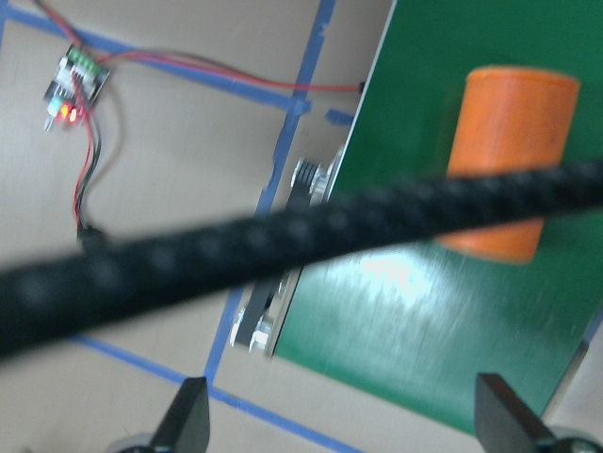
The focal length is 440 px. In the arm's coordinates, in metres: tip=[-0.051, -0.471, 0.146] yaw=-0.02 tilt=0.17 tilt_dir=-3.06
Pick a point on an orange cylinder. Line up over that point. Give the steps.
Orange cylinder: pixel (515, 115)
Where the gripper would land: (354, 309)
Error right in the image ≈ 0.074 m
Error up in the image ≈ 0.101 m
Image right, in the arm's axes = (cos(yaw), sin(yaw)) = (cos(-0.02), sin(-0.02)) = (1.000, -0.020)
Image up, in the arm's axes = (-sin(yaw), cos(yaw)) = (0.020, 1.000)
Move = error right * image right + error up * image up = 0.074 * (1.000, -0.020) + 0.101 * (0.020, 1.000) = (0.076, 0.100) m
Goal = tip + move = (-0.051, -0.471) + (0.076, 0.100) = (0.025, -0.371) m
Distance to move = sqrt(0.076^2 + 0.100^2) = 0.126 m
Lined up already (within 0.02 m)? 0.126 >= 0.02, so no
